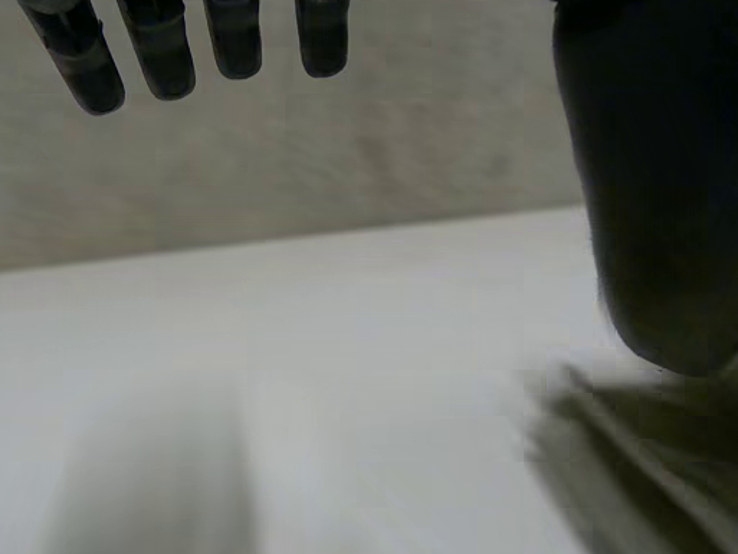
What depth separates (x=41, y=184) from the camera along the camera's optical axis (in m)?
0.625

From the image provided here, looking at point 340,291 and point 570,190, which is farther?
point 570,190

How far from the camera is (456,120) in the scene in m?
0.746

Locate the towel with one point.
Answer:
(685,472)

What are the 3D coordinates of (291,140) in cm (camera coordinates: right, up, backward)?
(-9.7, 17.0, -69.2)

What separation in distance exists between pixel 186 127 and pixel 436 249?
0.330m

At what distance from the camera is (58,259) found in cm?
65.7

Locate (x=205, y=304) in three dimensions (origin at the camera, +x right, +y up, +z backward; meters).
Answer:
(-0.165, -0.027, -0.562)

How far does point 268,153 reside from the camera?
2.260ft

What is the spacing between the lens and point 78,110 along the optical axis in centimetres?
61.1

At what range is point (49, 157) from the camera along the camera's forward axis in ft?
2.029

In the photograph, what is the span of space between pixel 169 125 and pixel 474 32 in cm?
39.7

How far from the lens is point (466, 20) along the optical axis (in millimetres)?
705

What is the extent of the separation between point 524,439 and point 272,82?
1.621ft

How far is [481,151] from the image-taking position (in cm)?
77.1

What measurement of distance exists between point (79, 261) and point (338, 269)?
1.043 ft
